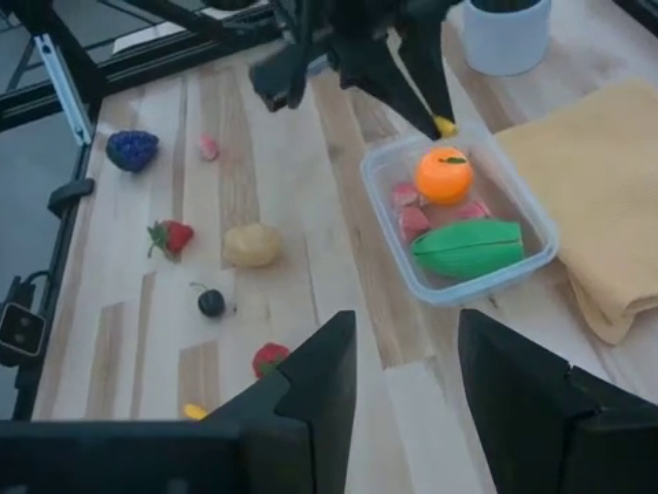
Between the spot at pixel 280,321 and the green vegetable seen at 469,247, the one more in the foreground is the green vegetable seen at 469,247.
The orange fruit seen at 444,174 is at a depth of 0.392 m.
From where the picture was taken, the tupperware seen at 527,246 is about 0.349 m away.
The spot at pixel 84,59 sits 0.684 m from the camera.
